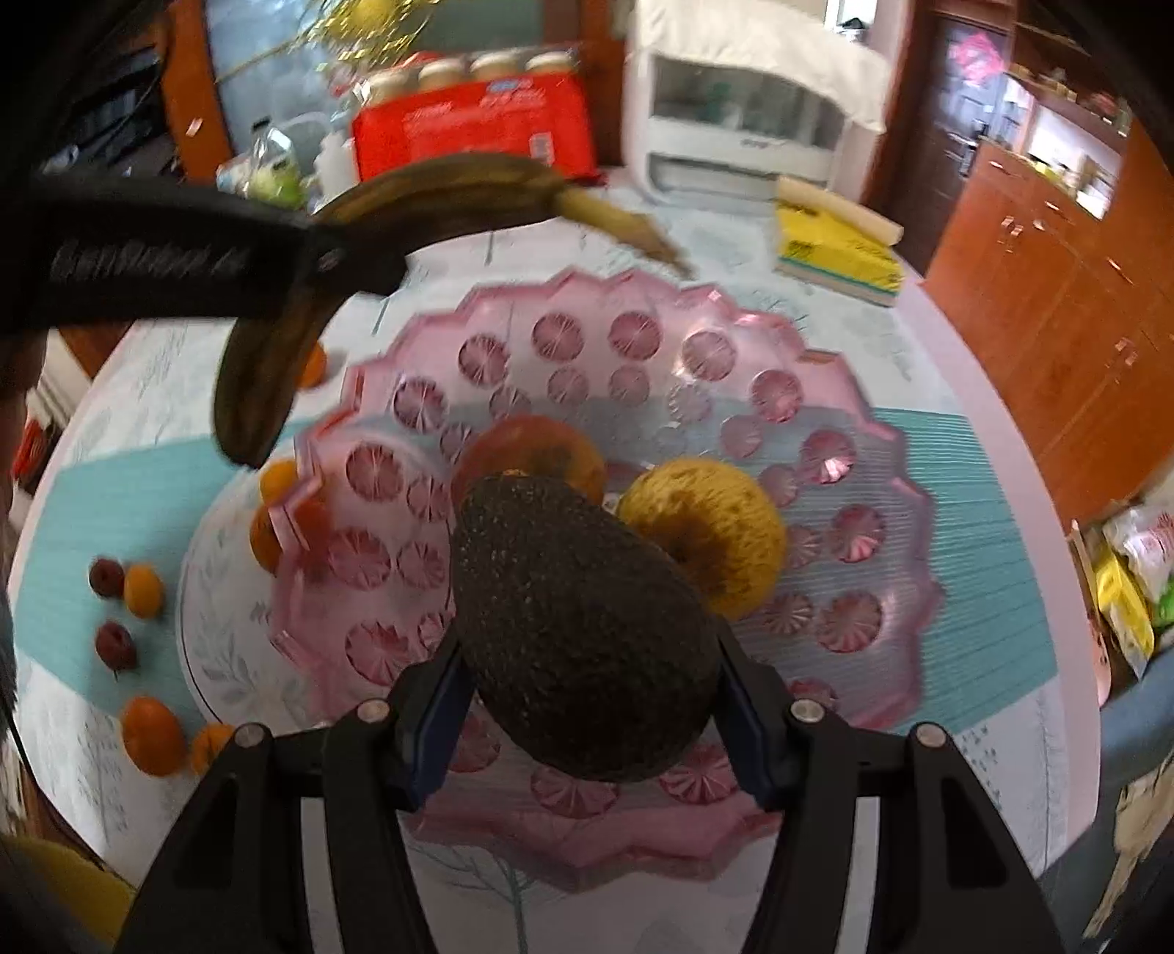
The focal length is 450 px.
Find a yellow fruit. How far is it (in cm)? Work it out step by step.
Pixel: (698, 508)
Edges: (655, 467), (773, 585)
Span in the image = √((773 - 655)² + (585 - 467)²) = 167 px
Actual span ≈ 6.5 cm
Distance = focal length × actual span / span in the image = 450 × 6.5 / 167 = 17.5 cm
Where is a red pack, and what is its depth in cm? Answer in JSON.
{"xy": [486, 127], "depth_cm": 36.3}
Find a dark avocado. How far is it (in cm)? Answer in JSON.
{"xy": [588, 641], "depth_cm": 7.8}
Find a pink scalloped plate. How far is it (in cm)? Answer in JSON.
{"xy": [662, 372], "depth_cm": 23.9}
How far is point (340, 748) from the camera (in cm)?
6.0
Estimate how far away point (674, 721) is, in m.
0.076
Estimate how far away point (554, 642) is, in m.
0.079
